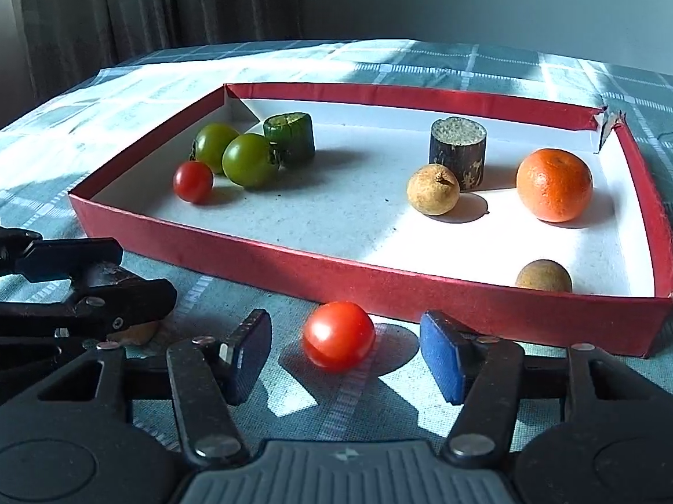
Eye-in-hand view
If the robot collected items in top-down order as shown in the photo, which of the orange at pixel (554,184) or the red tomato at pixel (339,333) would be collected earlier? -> The orange
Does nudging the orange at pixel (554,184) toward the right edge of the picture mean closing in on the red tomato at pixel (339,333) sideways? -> No
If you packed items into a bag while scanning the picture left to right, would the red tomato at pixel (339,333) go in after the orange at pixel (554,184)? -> No
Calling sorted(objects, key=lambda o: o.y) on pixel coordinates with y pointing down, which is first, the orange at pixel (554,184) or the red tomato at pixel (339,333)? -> The orange
